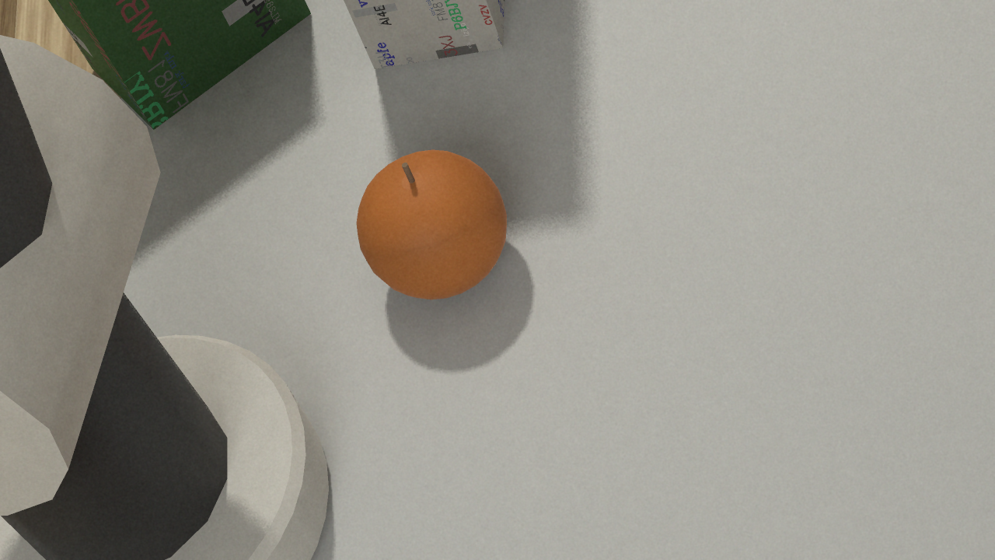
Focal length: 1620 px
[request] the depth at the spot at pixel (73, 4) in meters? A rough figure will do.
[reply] 0.74 m
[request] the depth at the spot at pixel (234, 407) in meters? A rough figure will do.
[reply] 0.64 m
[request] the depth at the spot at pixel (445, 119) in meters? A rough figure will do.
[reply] 0.76 m
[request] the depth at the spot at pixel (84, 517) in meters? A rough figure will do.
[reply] 0.57 m
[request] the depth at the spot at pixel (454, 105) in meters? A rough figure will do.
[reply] 0.76 m
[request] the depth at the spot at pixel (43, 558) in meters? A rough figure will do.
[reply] 0.62 m
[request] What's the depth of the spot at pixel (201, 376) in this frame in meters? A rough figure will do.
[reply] 0.66 m
